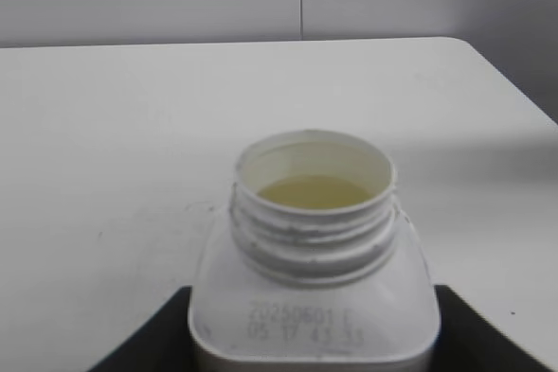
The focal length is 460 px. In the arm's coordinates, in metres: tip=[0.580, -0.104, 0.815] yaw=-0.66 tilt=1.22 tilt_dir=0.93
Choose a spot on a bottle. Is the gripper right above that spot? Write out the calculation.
Bottle: at (315, 319)
Going straight down, the gripper lands at: (313, 323)
Gap right in the picture ≈ 0.001 m
Gap up in the picture ≈ -0.013 m
Picture right, in the arm's axes = (cos(yaw), sin(yaw)) = (cos(-0.66), sin(-0.66)) = (0.790, -0.613)
Picture up, in the arm's axes = (-sin(yaw), cos(yaw)) = (0.613, 0.790)
Move = gap right * picture right + gap up * picture up = 0.001 * (0.790, -0.613) + (-0.013) * (0.613, 0.790) = (-0.007, -0.011) m
Goal = tip + move = (0.580, -0.104) + (-0.007, -0.011) = (0.573, -0.115) m
Length of the move = sqrt((-0.007)^2 + (-0.011)^2) = 0.013 m
Lined up (within 0.02 m)? 0.013 < 0.02, so yes
